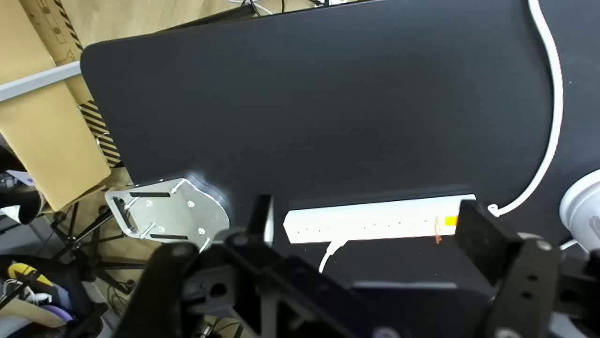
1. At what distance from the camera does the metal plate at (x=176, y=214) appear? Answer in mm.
About 720 millimeters.
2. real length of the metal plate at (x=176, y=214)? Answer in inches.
close to 10.9 inches
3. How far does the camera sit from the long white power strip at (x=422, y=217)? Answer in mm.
It's 560 millimeters away.
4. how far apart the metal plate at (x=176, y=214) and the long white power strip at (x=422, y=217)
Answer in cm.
roughly 48.7 centimeters
